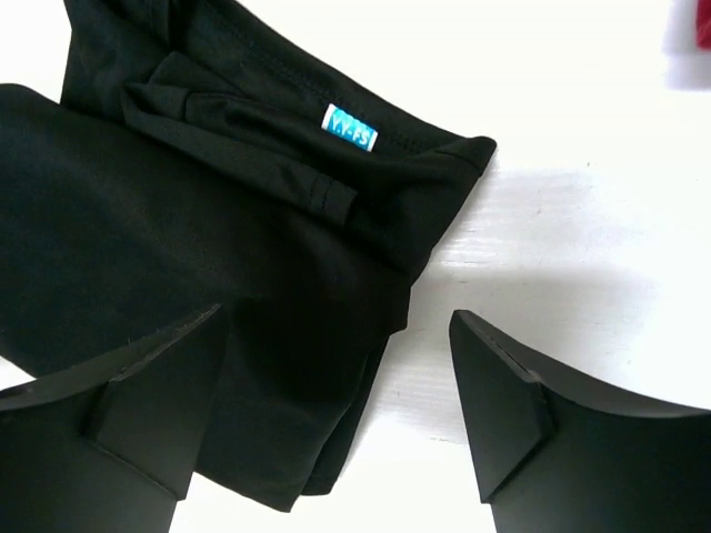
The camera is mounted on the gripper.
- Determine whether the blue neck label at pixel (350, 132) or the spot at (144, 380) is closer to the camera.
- the spot at (144, 380)
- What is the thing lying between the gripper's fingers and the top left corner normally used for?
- It looks like a piece of clothing, which is normally worn on the body.
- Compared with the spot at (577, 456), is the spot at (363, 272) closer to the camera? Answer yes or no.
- no
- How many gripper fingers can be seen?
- Two gripper fingers.
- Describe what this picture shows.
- A black folded garment with a small blue tag lies on a white surface in front of two dark gripper fingers, with a bit of something red at the top right edge.
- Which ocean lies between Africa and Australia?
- The Indian Ocean lies between Africa and Australia.
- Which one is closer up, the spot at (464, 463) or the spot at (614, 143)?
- the spot at (614, 143)
